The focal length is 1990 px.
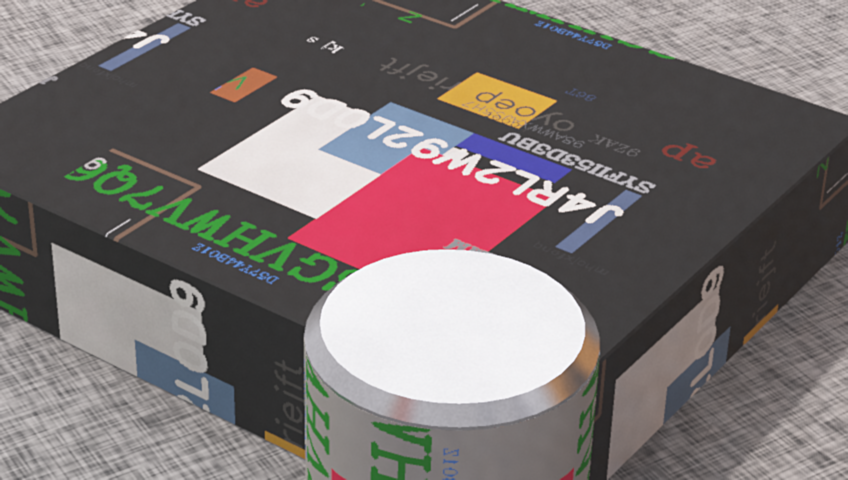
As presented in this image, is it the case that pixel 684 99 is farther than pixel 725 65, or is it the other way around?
pixel 725 65

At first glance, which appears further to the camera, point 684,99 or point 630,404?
point 684,99

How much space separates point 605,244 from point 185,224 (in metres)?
0.134

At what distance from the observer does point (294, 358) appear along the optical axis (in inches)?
23.78

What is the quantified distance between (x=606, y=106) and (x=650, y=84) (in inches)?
0.96

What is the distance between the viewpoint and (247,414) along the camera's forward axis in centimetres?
63.0

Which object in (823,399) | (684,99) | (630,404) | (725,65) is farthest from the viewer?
(725,65)

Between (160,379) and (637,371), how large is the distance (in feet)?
0.514

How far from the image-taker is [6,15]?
0.876 m

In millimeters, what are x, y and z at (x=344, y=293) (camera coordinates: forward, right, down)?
(507, -20, 14)

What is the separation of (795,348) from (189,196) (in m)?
0.211

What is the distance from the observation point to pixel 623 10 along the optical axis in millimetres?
894

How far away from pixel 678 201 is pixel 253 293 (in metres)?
0.148

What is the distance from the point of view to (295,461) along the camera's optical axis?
24.52 inches

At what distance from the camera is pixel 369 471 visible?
1.585 feet

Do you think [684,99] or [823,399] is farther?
[684,99]

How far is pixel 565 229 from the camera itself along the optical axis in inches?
25.25

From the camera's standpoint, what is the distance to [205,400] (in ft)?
2.099

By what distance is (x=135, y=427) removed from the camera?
0.635m

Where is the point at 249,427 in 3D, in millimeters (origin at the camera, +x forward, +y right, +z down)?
(632, -55, 59)

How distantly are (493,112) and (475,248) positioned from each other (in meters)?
0.089

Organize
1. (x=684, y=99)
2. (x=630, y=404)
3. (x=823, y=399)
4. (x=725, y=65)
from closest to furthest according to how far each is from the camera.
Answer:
(x=630, y=404), (x=823, y=399), (x=684, y=99), (x=725, y=65)

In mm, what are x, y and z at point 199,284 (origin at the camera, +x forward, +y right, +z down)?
(616, -69, 14)
